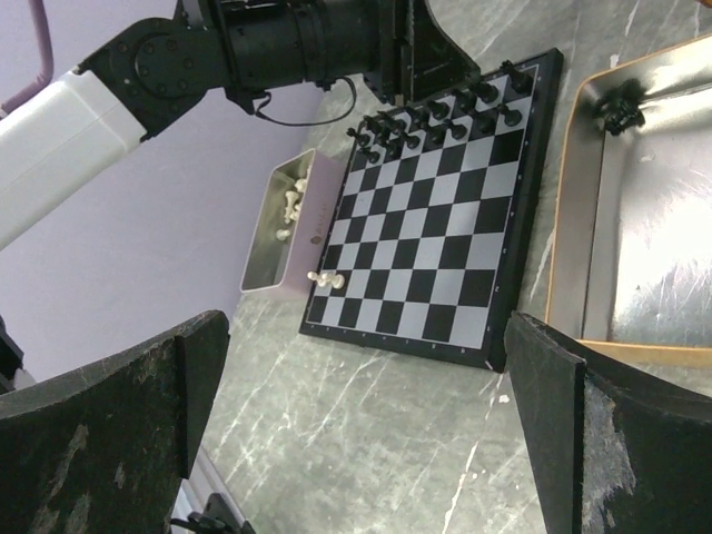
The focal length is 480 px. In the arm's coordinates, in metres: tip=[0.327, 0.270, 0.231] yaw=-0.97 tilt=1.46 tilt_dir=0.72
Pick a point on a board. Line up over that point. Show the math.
Board: pixel (428, 236)
Spot straight below the gripper: (645, 434)
Gap right in the image: about -0.139 m
Gap up in the image: about 0.197 m
Image right, in the arm's axes = (cos(yaw), sin(yaw)) = (cos(-0.97), sin(-0.97)) = (0.565, -0.825)
Image up, in the arm's axes = (-sin(yaw), cos(yaw)) = (0.825, 0.565)
Move = gap right * image right + gap up * image up = -0.139 * (0.565, -0.825) + 0.197 * (0.825, 0.565) = (0.084, 0.226) m
New position = tip + move = (0.327, 0.270) + (0.084, 0.226) = (0.411, 0.496) m
Distance to move = sqrt(0.084^2 + 0.226^2) = 0.241 m
Lined up before the move (within 0.02 m)? 0.241 >= 0.02, so no
